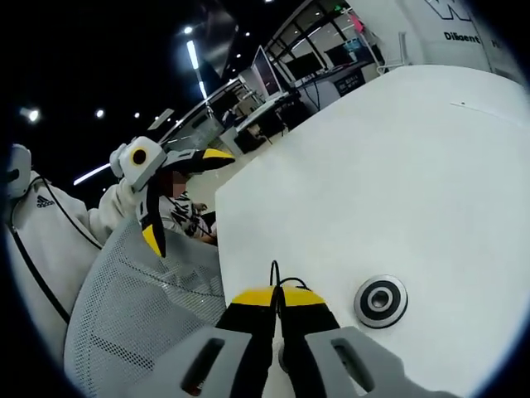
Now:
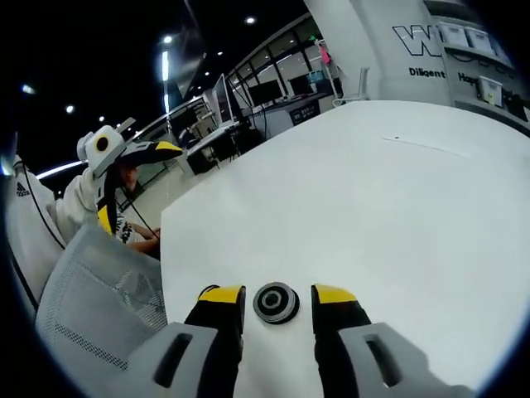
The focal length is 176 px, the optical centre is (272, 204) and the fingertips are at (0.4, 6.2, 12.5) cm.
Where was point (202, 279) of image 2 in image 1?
[262, 263]
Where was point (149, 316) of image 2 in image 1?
[204, 306]
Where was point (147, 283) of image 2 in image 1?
[202, 272]
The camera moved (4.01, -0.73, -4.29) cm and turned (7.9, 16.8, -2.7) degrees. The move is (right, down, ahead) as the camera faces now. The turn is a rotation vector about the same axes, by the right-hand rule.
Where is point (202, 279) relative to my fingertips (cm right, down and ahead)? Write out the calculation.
Match in image 1: (262, 263)
Lens distortion: too large to triangulate
Depth by eye: about 22.4 cm
Right of the camera: about -10.2 cm
Down from the camera: about 10.9 cm
From the fingertips = (right, down, depth) - fingertips = (-10.2, 10.9, 22.4) - (0.4, 6.2, 12.5) = (-10.6, 4.7, 9.9) cm
Would the fingertips close on that exact spot? no
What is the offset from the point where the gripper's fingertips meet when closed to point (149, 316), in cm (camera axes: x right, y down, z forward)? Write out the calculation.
Match in image 1: (204, 306)
Lens distortion: too large to triangulate
Depth by eye: about 18.0 cm
Right of the camera: about -19.3 cm
Down from the camera: about 17.5 cm
From the fingertips = (right, down, depth) - fingertips = (-19.3, 17.5, 18.0) - (0.4, 6.2, 12.5) = (-19.7, 11.3, 5.5) cm
Would the fingertips close on that exact spot? no
